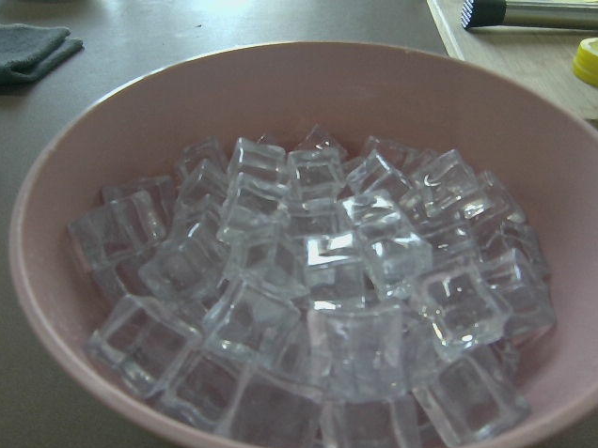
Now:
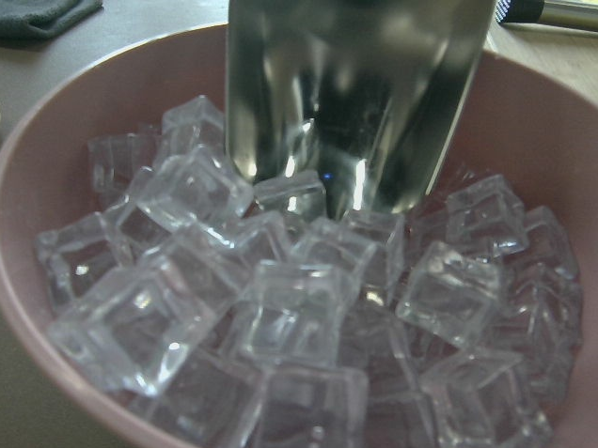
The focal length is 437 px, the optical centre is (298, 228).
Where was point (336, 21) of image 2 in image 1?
moved
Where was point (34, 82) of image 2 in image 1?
[18, 126]
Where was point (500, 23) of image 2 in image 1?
[466, 28]
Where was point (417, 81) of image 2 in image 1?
moved
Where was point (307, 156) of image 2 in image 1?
moved
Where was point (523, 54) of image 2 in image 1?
[488, 58]
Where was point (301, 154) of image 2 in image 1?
moved
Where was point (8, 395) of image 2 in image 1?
out of view
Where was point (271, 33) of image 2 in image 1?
moved
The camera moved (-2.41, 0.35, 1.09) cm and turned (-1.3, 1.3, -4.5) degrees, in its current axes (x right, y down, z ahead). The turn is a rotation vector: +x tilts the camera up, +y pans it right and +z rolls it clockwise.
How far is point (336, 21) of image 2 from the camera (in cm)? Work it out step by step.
Match in image 1: it moved, so can't triangulate
Depth ~ 15.8 cm
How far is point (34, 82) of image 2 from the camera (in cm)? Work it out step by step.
Match in image 1: (18, 126)
Lens distortion: small
Without the rotation = (18, 126) rotated by (1.3, -1.3, 4.5) degrees = (12, 91)
Parallax in x = 12 - 34 = -22 px
Pixels from centre = 12 - 298 = -286 px
Depth = (focal length * move right - pixels from centre * move ahead) / parallax = (437 * (-2.41) - (-286) * 1.09) / (-22) = (-1053.17 - (-311.74)) / (-22) = -741.43 / (-22) = 33.7 cm
